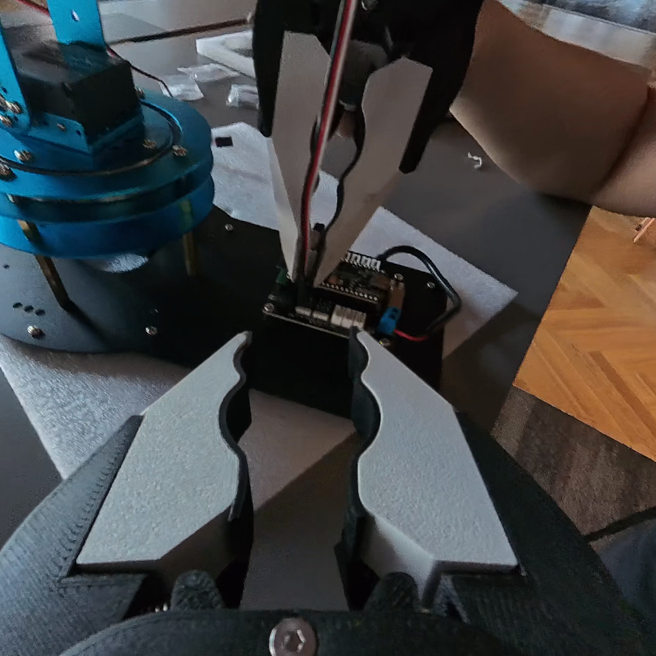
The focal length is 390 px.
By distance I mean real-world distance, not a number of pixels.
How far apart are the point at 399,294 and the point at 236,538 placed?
0.169 metres

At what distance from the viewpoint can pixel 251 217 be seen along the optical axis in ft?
0.988

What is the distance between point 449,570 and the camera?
0.196 feet

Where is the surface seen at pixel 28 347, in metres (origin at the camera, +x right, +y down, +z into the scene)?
(-0.153, 0.010, 0.190)

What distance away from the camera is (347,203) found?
0.186m

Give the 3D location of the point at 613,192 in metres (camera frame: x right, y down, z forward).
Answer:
(0.251, -0.116, 0.380)

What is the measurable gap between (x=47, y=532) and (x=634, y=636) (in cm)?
9.2

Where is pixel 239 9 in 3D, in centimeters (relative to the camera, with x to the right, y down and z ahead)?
(-15.8, -54.1, 73.3)

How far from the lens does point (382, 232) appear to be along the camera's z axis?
31.3 cm

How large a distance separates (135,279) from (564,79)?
13.46 inches

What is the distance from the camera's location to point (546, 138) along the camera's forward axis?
352mm

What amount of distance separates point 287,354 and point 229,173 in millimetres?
204

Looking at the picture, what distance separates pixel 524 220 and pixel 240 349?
0.336 meters

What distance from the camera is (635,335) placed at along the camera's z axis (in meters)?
2.021

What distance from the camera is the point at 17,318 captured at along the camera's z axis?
19.3 cm

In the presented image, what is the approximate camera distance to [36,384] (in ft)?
0.577

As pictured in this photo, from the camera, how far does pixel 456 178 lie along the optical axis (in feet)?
1.344
